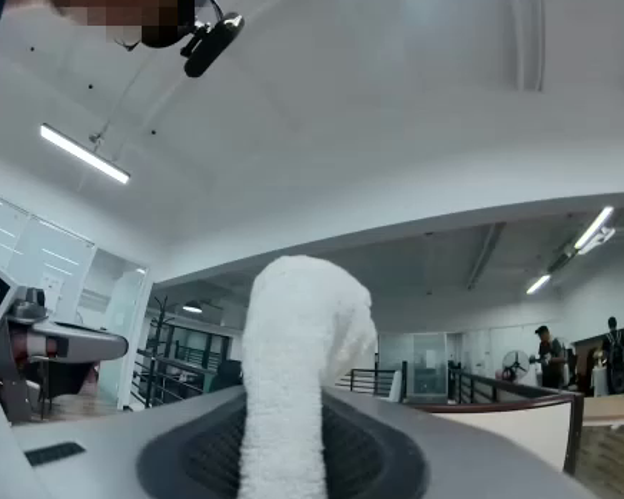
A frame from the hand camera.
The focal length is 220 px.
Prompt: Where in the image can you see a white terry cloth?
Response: (292,385)

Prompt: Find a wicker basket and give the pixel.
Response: I can't answer that: there isn't a wicker basket in the photo.

